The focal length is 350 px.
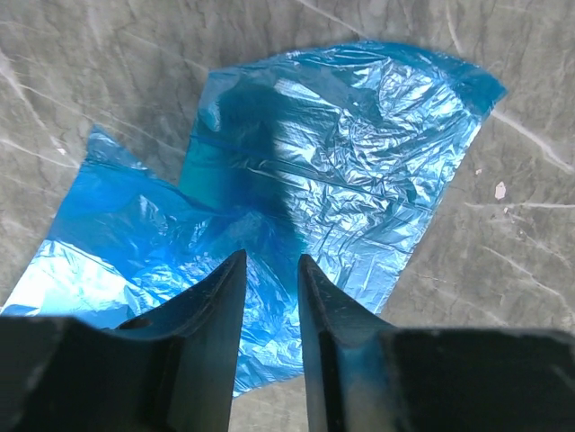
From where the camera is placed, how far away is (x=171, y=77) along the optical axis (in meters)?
0.138

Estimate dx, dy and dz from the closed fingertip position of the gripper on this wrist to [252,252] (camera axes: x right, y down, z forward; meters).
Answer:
(-0.010, -0.002, 0.014)

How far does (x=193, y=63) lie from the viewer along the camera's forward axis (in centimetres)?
13.6

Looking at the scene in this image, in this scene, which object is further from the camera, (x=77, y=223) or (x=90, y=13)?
(x=77, y=223)

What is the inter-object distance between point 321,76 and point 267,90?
0.072 feet

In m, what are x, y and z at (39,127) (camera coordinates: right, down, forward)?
(-0.102, -0.038, 0.144)

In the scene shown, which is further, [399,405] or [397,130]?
[397,130]

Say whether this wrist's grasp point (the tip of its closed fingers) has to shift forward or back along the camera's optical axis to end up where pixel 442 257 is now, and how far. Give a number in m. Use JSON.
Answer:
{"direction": "forward", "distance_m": 0.024}

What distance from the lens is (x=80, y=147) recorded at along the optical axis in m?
0.147

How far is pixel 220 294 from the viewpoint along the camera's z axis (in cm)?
9.6

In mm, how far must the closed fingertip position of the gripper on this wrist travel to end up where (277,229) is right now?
18

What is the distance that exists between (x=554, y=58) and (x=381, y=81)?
70mm

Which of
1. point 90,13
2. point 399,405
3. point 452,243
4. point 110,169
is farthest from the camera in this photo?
point 452,243

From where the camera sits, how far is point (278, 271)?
16.9 cm

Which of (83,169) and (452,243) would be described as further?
(452,243)

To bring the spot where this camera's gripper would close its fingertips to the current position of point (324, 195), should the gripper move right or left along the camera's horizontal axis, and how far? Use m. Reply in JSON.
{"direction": "right", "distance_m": 0.023}

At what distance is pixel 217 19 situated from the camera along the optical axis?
0.131 meters

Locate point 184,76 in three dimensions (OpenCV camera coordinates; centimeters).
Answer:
(-4.0, -5.6, 13.8)

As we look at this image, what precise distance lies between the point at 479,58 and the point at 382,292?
11.2 cm

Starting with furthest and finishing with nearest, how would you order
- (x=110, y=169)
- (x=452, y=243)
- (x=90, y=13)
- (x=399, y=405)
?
(x=452, y=243) > (x=110, y=169) > (x=90, y=13) > (x=399, y=405)

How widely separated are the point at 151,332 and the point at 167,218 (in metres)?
0.094

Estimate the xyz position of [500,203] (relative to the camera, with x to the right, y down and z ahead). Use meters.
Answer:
(0.100, -0.007, 0.163)

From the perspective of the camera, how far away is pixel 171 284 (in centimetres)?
16.7

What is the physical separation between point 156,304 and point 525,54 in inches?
7.65

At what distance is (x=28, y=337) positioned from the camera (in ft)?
0.109

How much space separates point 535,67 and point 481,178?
48 mm

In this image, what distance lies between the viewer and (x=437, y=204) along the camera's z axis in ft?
0.528
